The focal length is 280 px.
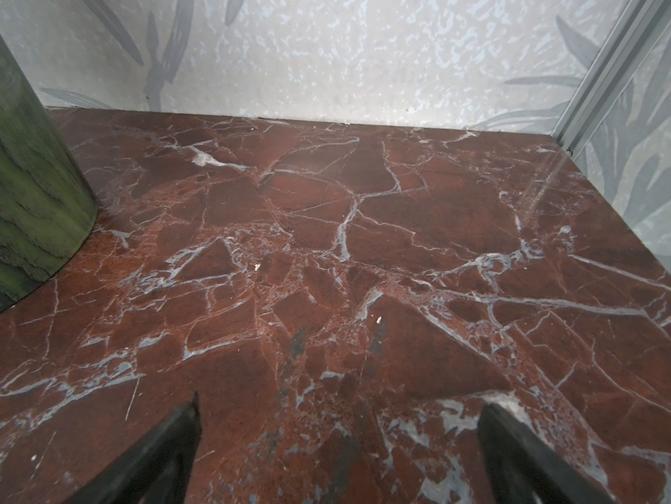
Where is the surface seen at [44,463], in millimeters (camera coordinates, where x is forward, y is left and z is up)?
(142, 148, -100)

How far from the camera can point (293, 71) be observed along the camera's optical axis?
0.384 metres

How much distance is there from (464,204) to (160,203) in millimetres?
296

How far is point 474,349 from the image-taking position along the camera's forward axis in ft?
0.620

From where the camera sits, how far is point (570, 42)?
344 mm

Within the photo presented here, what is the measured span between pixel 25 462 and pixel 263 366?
122 millimetres

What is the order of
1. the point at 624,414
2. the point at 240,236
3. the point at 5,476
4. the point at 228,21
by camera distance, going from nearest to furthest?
the point at 5,476 < the point at 624,414 < the point at 240,236 < the point at 228,21

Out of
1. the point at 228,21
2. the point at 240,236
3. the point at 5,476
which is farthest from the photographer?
the point at 228,21

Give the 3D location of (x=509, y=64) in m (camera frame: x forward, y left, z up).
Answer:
(0.363, -0.222, 0.224)

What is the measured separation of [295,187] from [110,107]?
355 mm

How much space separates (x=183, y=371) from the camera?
17.4 cm

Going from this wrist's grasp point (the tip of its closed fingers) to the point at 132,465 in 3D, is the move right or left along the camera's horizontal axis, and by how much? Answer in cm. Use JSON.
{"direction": "left", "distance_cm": 4.7}

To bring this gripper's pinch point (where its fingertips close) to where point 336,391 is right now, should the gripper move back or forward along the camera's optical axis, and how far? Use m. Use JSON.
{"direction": "forward", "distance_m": 0.075}

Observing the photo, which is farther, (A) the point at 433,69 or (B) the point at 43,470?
(A) the point at 433,69

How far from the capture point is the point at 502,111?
15.71 inches

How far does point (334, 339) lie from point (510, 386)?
4.43 inches

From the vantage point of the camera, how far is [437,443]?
0.154 meters

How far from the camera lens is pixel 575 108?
38.0 centimetres

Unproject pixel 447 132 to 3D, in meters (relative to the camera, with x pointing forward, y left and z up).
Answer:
(0.376, -0.148, 0.147)

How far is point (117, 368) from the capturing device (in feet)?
0.568

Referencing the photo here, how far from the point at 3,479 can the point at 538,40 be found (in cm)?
57.4

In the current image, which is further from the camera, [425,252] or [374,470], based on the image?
[425,252]

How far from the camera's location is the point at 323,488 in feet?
0.460

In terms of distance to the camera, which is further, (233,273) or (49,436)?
(233,273)

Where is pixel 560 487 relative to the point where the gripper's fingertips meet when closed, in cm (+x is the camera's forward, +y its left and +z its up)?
(-3.3, -5.0, 0.4)

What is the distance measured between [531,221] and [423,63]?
235mm

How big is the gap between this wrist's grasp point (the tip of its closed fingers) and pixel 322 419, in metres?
0.076
